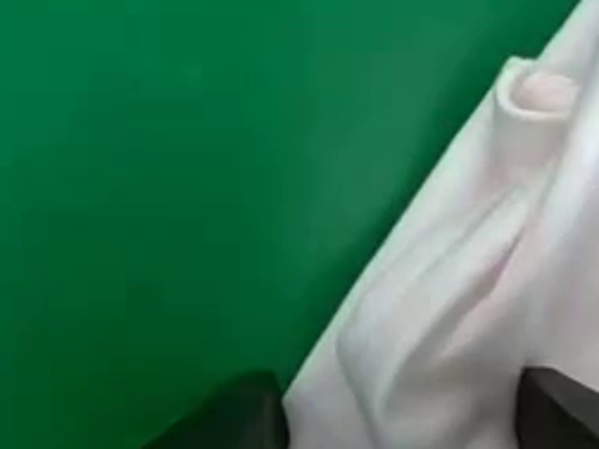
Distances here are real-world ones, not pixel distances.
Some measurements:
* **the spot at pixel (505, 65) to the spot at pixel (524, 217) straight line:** 2.3 cm
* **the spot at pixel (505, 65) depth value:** 11.0 cm
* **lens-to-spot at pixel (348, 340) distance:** 10.1 cm
